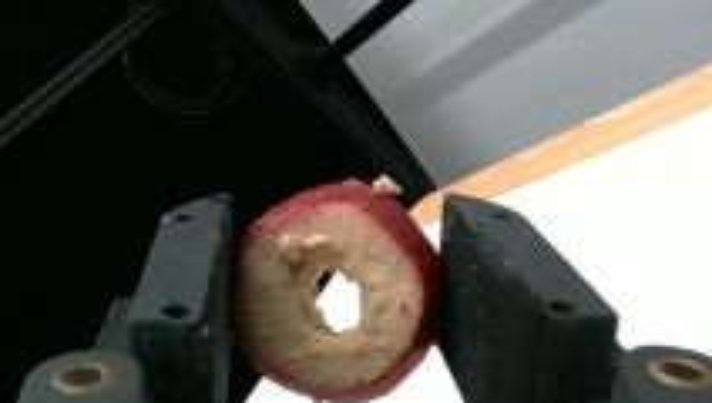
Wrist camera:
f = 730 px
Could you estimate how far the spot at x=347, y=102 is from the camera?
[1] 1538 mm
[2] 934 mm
1
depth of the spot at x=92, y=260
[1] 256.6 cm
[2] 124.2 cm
2
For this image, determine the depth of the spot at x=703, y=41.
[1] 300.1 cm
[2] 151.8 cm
2
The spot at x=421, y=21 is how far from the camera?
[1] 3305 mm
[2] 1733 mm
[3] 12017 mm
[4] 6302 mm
2
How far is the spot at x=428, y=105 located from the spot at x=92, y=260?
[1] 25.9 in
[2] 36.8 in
2
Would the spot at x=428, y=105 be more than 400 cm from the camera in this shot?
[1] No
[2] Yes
1
